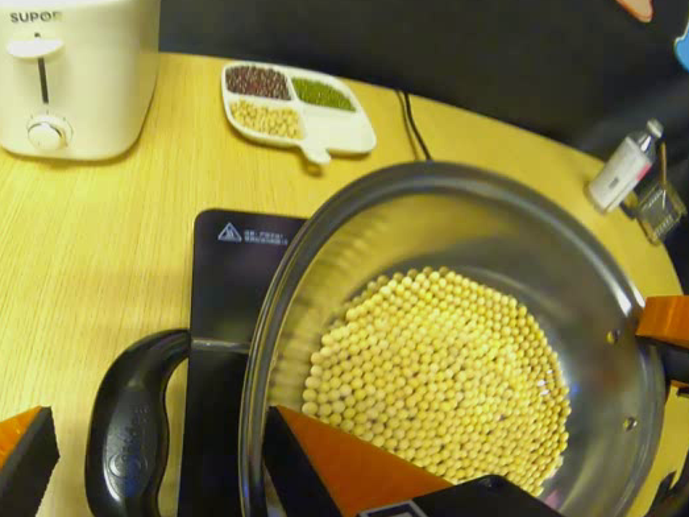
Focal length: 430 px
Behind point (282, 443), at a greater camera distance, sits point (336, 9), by 31.0 cm.
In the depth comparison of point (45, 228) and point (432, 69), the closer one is point (45, 228).
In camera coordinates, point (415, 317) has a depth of 24.5 cm.
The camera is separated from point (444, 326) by 25.0 cm.
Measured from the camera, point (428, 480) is 10.6 cm away.
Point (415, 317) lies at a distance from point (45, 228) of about 24.7 cm.
